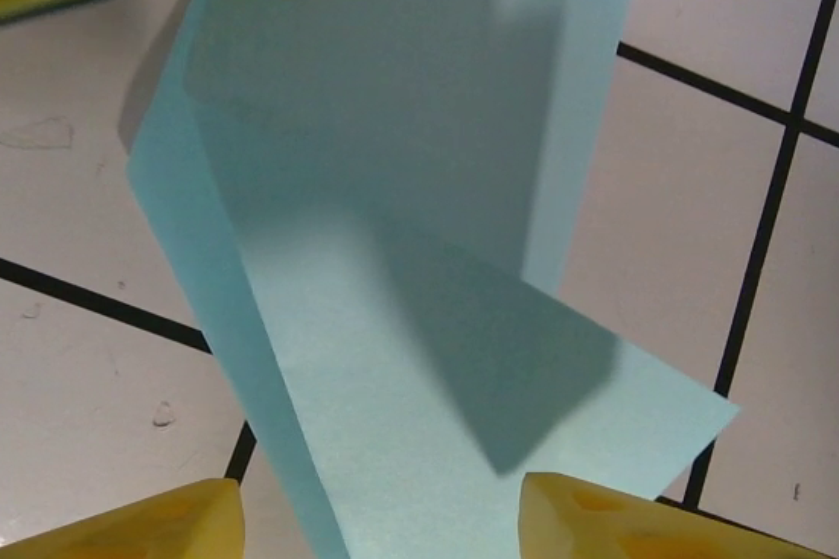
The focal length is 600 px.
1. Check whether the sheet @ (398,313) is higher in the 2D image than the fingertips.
yes
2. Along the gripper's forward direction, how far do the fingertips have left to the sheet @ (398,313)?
1.9 in
